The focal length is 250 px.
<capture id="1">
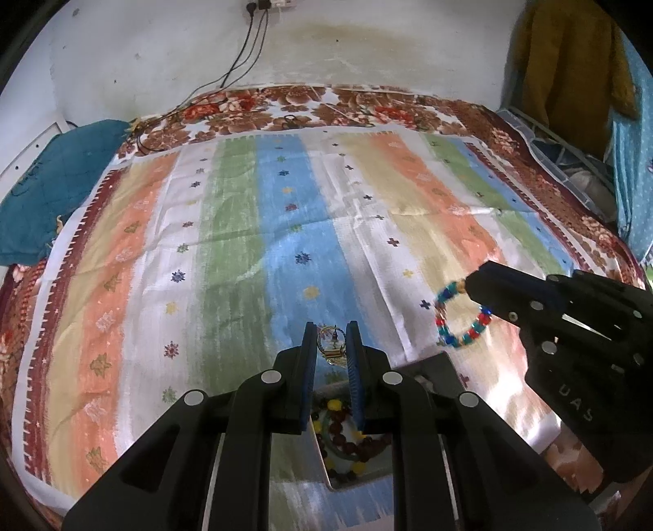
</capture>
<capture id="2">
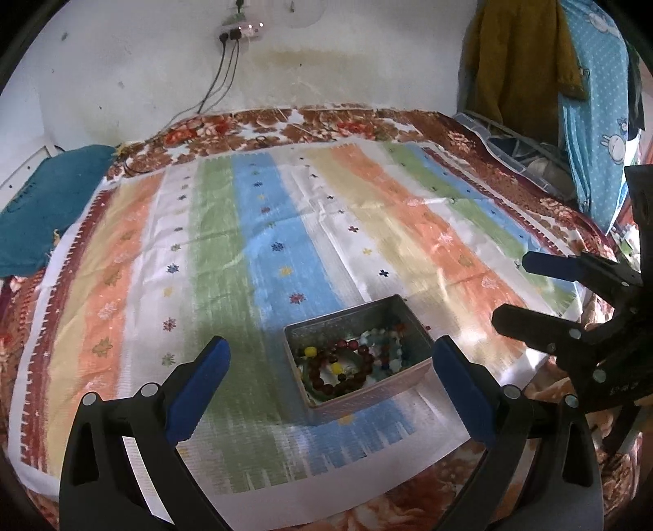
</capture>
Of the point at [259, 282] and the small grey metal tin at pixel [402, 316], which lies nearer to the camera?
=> the small grey metal tin at pixel [402, 316]
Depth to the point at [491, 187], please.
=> ~744 mm
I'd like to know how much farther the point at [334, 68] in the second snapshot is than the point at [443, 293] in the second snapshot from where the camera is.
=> ~446 mm
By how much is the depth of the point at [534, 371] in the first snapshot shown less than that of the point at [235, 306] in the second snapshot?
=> 258 mm
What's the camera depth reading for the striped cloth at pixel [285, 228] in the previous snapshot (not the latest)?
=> ~391 mm
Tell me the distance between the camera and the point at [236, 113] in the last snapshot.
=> ~814 mm
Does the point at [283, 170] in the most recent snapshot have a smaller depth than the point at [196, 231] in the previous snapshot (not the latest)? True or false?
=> false
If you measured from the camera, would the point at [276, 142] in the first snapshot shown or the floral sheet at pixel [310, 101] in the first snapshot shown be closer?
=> the point at [276, 142] in the first snapshot shown
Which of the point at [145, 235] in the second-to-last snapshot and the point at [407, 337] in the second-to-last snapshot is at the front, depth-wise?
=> the point at [407, 337] in the second-to-last snapshot
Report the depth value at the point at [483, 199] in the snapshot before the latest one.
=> ~518 mm
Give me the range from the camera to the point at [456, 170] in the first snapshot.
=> ~596 mm
